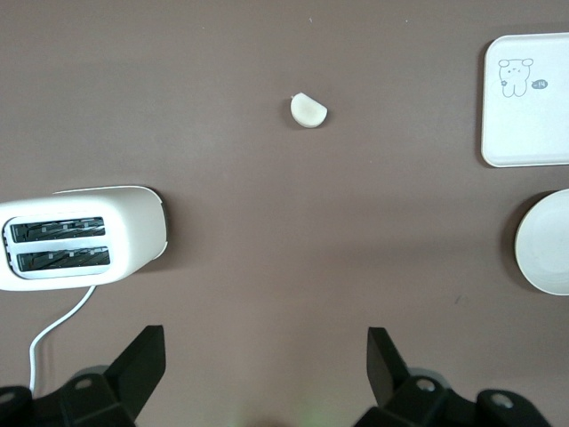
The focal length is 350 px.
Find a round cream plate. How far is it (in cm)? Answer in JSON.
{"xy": [544, 242], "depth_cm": 63.8}
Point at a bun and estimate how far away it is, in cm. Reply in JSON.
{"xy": [308, 110], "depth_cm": 57.2}
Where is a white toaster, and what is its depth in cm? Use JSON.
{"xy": [78, 238], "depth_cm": 48.5}
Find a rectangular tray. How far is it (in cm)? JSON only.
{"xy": [530, 124], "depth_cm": 61.0}
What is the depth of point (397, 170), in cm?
62.0
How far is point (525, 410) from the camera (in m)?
0.092
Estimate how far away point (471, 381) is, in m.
0.682
